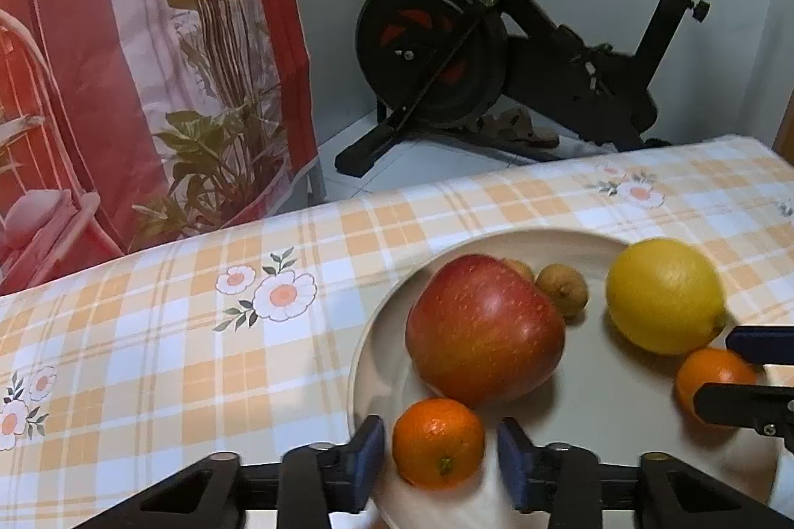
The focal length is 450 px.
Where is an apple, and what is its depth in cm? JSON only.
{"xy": [482, 335], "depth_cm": 16.2}
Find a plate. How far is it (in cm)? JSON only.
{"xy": [606, 400], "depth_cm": 19.9}
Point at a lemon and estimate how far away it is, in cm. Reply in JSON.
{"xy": [663, 289], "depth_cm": 18.1}
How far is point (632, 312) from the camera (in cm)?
19.4
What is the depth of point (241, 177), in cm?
68.6
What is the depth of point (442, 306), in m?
0.17
